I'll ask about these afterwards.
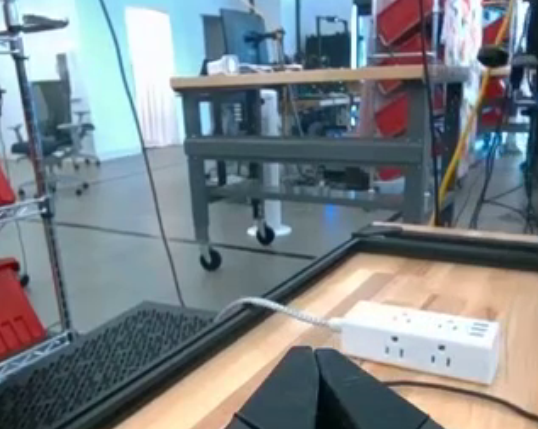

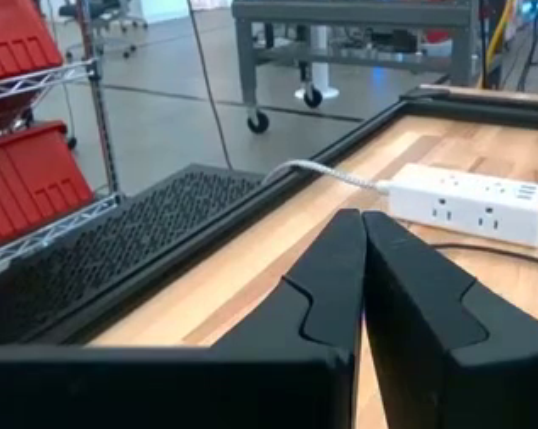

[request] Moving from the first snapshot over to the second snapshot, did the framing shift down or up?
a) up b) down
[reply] b
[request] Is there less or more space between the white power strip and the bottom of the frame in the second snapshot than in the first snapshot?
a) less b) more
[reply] b
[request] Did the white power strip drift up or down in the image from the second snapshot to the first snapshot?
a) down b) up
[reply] a
